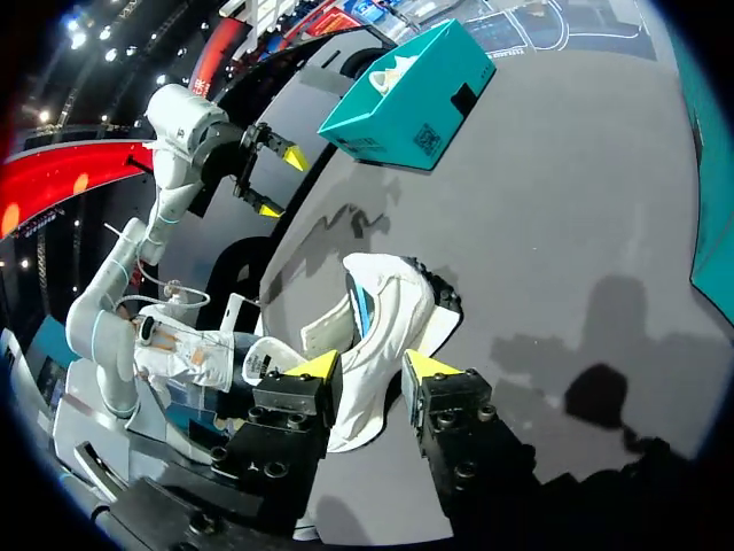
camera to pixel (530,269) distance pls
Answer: 20.1cm.
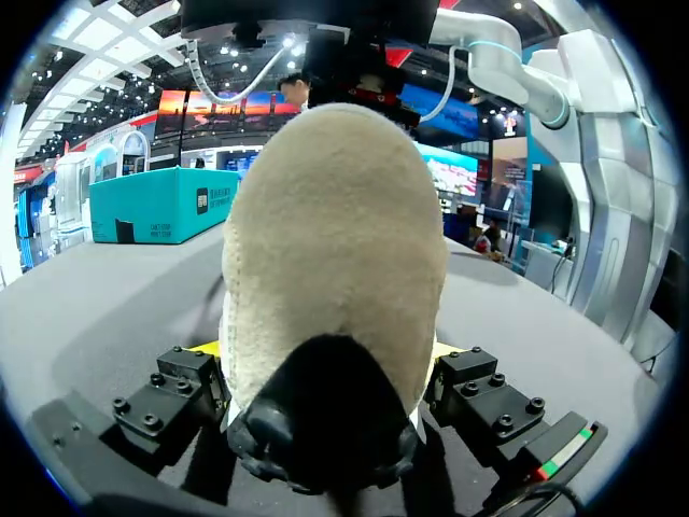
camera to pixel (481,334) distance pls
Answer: 16.0cm.
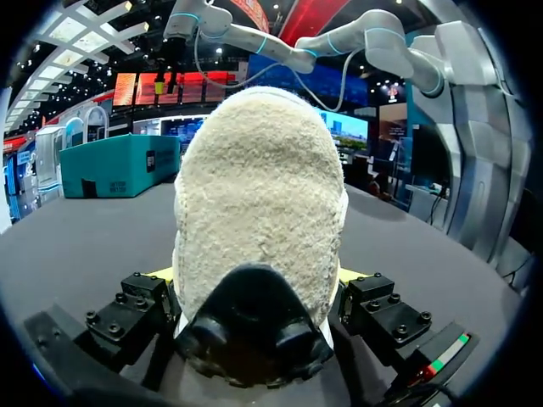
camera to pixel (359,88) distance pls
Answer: 232.4cm.
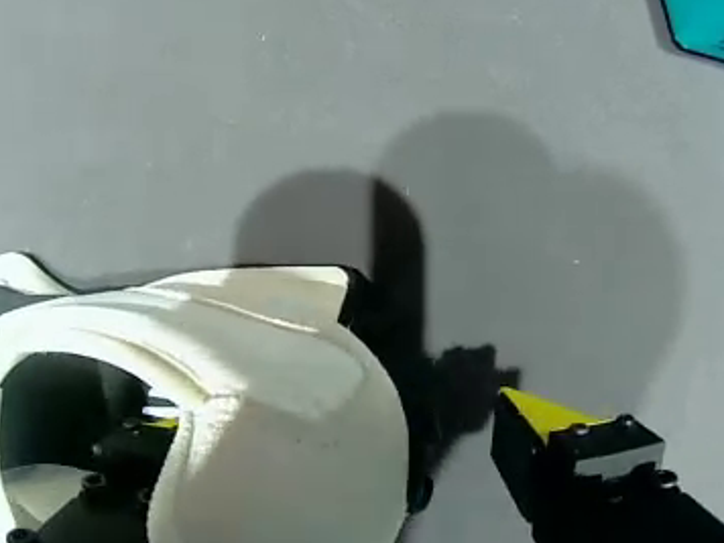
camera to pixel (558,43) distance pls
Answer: 15.1cm.
